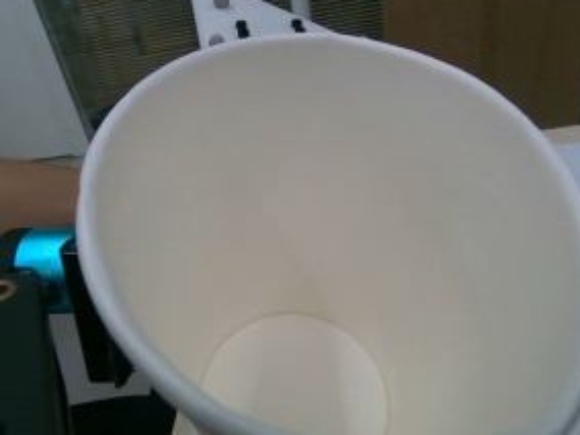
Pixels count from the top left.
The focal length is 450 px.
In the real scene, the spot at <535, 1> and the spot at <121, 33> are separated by 6.9 feet, point to point.
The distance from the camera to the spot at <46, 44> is 8.3 feet.
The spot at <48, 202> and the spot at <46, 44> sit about 8.8 feet from each other.
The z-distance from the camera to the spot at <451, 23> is 5.5 feet.
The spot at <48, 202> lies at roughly 1.1 feet from the camera.
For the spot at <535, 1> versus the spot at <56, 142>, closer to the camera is the spot at <535, 1>.
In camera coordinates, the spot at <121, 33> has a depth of 8.4 feet.
